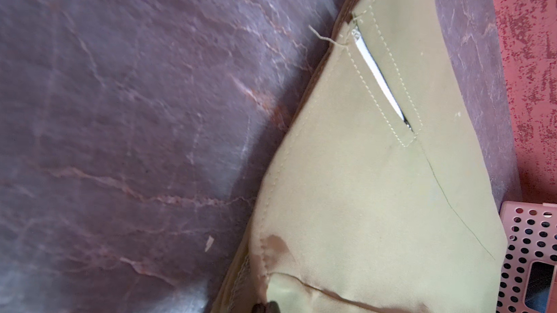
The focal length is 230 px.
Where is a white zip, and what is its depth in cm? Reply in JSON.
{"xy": [356, 33], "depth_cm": 12.4}
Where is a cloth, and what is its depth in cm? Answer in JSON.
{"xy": [370, 187], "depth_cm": 14.0}
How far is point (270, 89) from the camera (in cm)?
10.9
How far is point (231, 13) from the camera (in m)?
0.09
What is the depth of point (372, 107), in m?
0.13
